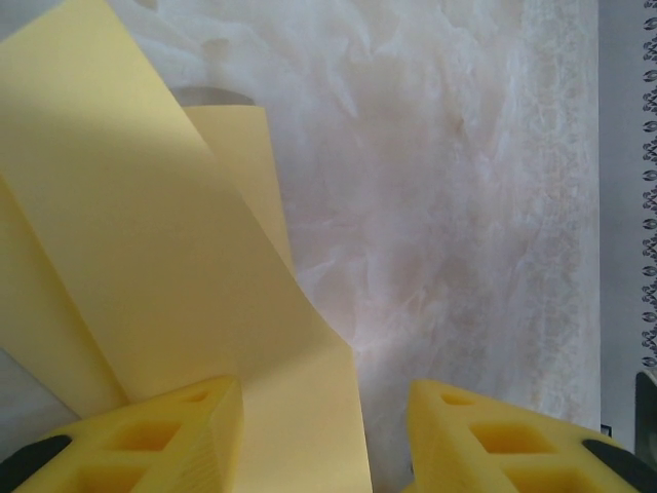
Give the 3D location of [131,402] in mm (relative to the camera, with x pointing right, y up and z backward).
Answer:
(-38, -31, -81)

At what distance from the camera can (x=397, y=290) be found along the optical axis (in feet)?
0.52

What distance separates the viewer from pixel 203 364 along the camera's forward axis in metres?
0.09

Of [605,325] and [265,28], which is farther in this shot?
[605,325]

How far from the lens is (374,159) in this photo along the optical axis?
0.475 ft

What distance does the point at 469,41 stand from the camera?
0.667 feet

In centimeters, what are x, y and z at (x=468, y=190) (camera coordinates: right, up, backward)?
(7.4, 3.0, -20.4)

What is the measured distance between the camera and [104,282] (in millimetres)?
76

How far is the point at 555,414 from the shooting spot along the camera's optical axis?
0.34m

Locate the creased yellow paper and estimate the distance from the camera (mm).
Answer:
[154,257], 82 mm

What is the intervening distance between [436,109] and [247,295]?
0.13m

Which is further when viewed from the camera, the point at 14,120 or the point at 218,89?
the point at 218,89

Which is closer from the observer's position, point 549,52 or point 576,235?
point 549,52

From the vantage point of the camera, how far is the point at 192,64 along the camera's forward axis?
9.3cm

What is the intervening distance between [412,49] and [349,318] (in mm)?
111

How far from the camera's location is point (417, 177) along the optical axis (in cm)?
16.6

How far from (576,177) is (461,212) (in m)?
0.27

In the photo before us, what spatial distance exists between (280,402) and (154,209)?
0.183 feet
